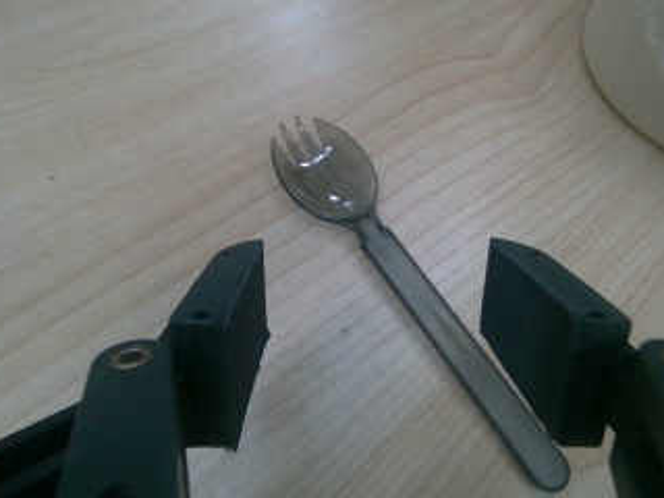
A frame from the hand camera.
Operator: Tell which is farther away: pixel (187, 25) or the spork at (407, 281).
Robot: Pixel (187, 25).
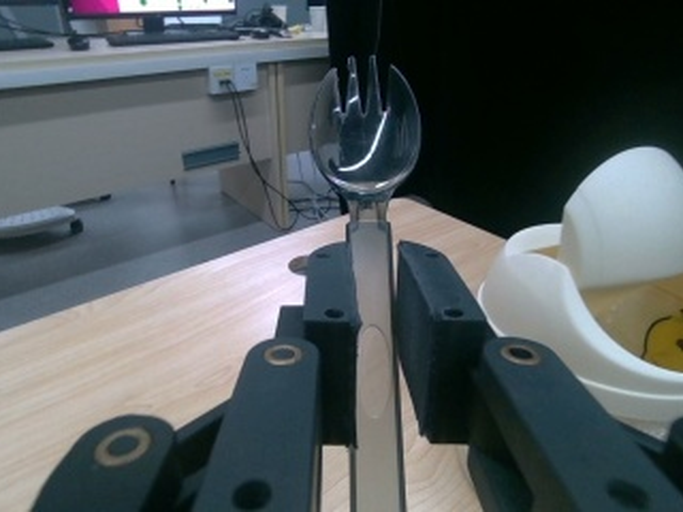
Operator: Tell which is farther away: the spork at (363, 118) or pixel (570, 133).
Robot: Pixel (570, 133).
